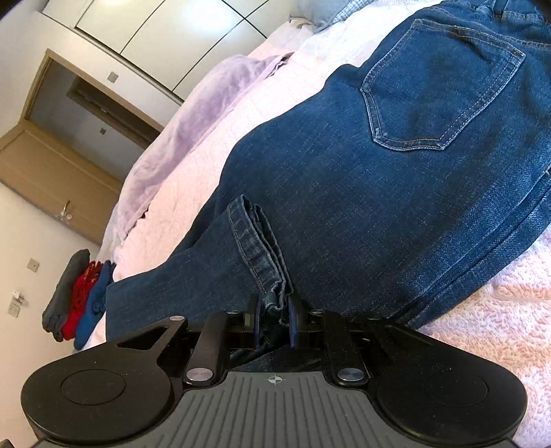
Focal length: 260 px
**I'd like to know how much farther the jeans at x=362, y=214 is than the point at x=455, y=340 from where the camera is.**
roughly 6.0 centimetres

**I'd like to know how much farther the point at x=98, y=148 is than the back pocket at x=441, y=86 from where the camera is.**
roughly 255.8 centimetres

**I'd like to know how much farther the point at x=119, y=123 is than the point at x=106, y=211 from where the camera is.**
roughly 70.7 centimetres

**Distance of the point at x=70, y=119 from camera < 400 centimetres?**
yes

**How far back from the lens is the point at x=63, y=319?**
roughly 53.4 centimetres

